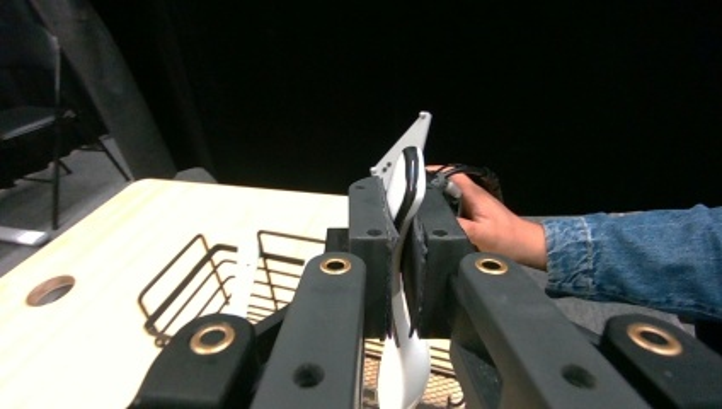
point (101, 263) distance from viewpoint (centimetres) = 46.9
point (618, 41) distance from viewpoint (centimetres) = 77.2
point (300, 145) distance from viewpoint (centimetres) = 122.3
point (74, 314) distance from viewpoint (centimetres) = 40.2
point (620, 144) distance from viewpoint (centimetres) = 88.5
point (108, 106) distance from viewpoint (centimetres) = 132.9
